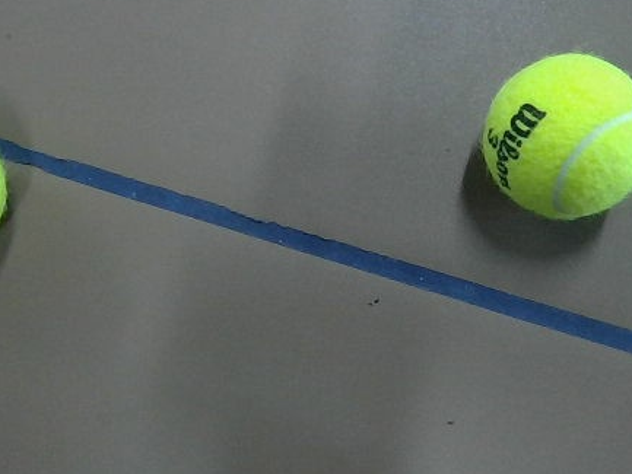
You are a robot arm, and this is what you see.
**Question:** dist the spot at pixel [426, 433] to the spot at pixel [575, 309] (meters)?
**Answer:** 0.089

**Question:** I want to know how far the spot at pixel [521, 209] is from the spot at pixel [575, 410]. Measure in meters.
**Answer:** 0.094

**Question:** What's the depth to the spot at pixel [247, 158] (meters)?
**Answer:** 0.332

**Question:** Compute the depth of the spot at pixel [425, 406] in camera coordinates. Measure in meters.
**Answer:** 0.318

